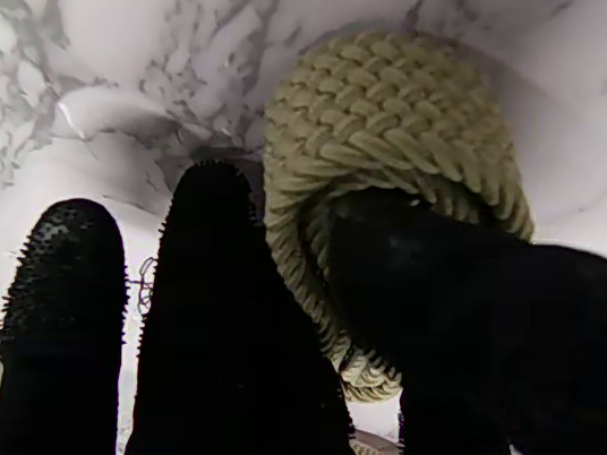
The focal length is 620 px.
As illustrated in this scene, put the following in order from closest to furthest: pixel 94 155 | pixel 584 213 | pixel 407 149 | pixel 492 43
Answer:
pixel 407 149, pixel 492 43, pixel 94 155, pixel 584 213

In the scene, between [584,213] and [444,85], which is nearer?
[444,85]

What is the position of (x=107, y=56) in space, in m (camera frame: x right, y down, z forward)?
(-0.037, -0.032, 0.116)

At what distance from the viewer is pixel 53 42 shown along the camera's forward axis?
113mm

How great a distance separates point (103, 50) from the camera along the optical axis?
4.51 inches

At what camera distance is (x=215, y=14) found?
4.30 inches

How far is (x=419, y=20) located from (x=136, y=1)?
0.051m

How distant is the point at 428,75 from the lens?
0.350 ft

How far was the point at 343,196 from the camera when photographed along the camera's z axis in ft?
0.336

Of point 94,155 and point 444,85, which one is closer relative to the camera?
point 444,85

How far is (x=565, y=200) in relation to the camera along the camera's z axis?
0.157m

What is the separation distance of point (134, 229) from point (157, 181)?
2.1cm

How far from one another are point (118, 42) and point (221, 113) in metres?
0.025

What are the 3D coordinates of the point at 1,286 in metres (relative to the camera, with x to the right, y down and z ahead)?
(-0.087, 0.017, 0.180)

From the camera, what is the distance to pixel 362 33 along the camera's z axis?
113 mm

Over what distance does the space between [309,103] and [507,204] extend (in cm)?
3.8

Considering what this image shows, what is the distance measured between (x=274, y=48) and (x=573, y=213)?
9.4 centimetres

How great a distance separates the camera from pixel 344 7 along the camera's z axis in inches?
4.28

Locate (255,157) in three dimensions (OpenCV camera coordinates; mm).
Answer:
(-11, -16, 140)

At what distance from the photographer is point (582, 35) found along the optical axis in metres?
0.116

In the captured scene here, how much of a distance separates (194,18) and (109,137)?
3.7cm

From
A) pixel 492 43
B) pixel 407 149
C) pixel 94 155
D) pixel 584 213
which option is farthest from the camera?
pixel 584 213

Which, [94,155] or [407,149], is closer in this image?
[407,149]
